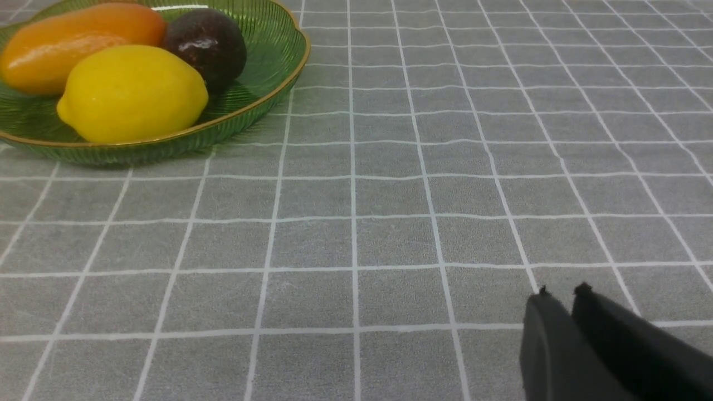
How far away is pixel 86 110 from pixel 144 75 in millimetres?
42

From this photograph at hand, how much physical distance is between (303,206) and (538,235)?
144 millimetres

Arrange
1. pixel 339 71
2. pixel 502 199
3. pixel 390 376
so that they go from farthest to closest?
pixel 339 71
pixel 502 199
pixel 390 376

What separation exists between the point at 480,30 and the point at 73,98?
1.212 ft

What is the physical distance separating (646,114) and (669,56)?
116 mm

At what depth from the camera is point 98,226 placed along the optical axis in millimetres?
301

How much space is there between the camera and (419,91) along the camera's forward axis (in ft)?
1.38

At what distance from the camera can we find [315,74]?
439 mm

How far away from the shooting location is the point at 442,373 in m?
0.24

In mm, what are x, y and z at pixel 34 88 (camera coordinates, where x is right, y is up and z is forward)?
(-245, 90, 374)

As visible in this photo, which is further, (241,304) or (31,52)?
(31,52)

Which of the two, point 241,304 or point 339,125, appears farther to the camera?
point 339,125

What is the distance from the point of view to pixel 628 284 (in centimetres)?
27.5

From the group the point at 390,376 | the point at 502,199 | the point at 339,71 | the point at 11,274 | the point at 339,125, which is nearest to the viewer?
the point at 390,376

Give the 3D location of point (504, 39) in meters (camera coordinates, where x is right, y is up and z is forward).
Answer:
(0.134, 0.166, 0.494)

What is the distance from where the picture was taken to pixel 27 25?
0.40m

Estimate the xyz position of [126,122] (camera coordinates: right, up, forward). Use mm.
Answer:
(-153, 55, 322)

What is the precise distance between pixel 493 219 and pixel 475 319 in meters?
0.08

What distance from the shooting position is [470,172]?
34.4cm

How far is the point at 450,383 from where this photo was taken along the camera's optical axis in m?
0.23

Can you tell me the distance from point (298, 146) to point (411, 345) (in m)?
0.17

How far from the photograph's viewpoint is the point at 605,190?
332mm

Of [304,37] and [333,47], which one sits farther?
[333,47]
